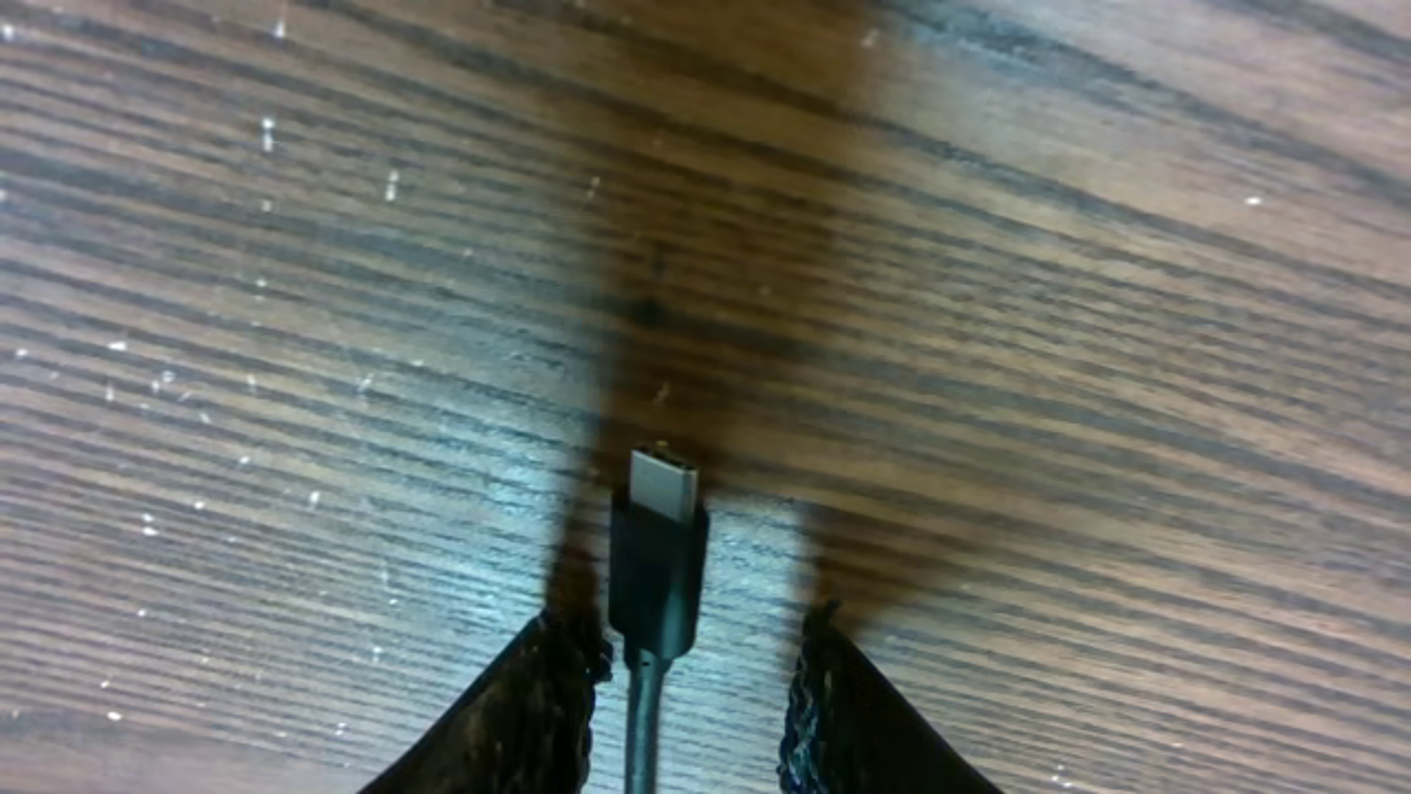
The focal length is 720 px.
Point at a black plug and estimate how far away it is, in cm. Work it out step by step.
Location: (658, 517)
Endpoints: (610, 619), (695, 622)
Span in the image = √((695 − 610)² + (622 − 619)²) = 85 px
Real span ≈ 1.1 cm
Depth = focal length × real span ÷ span in the image = 720 × 1.1 ÷ 85 = 9.3 cm
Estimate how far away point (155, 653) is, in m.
0.11
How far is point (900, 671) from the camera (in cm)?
10.0
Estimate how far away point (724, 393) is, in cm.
8.2
